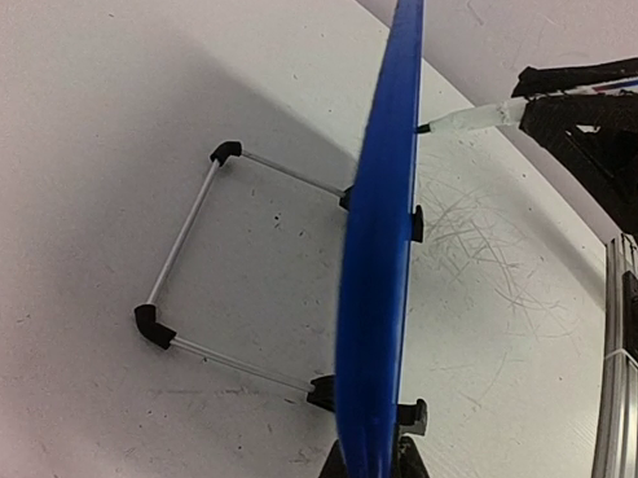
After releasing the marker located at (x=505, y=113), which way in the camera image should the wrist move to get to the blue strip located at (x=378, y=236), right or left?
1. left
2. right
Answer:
1
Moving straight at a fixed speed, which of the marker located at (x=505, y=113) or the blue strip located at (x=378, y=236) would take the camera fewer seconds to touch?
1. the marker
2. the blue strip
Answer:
2
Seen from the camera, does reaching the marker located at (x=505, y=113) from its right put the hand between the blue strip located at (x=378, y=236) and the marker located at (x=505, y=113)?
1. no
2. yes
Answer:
1
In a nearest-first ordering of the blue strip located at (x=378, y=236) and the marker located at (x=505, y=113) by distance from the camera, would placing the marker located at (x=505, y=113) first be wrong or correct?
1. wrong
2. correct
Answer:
1
